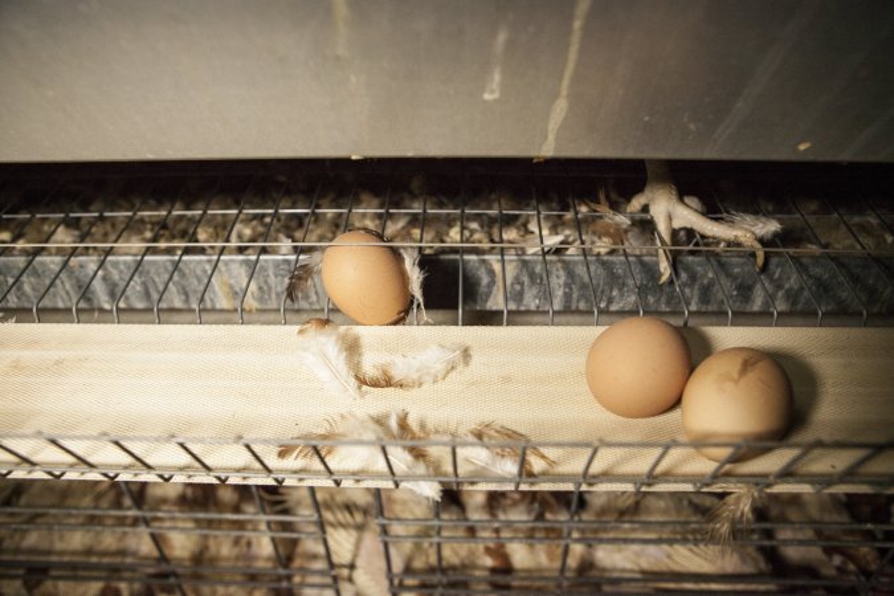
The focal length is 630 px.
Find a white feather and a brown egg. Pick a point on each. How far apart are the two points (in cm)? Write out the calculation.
White feather: pixel (419, 367), depth ≈ 33.9 cm
Brown egg: pixel (737, 400), depth ≈ 27.8 cm
Offset across the image ≈ 14.2 cm
Depth offset = 33.9 - 27.8 = 6.1 cm
Distance = √(offset across the image² + depth offset²) = √(14.2² + 6.1²) = 15.5 cm
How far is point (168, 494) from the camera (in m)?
0.477
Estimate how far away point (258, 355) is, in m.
0.352
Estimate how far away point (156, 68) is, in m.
0.284
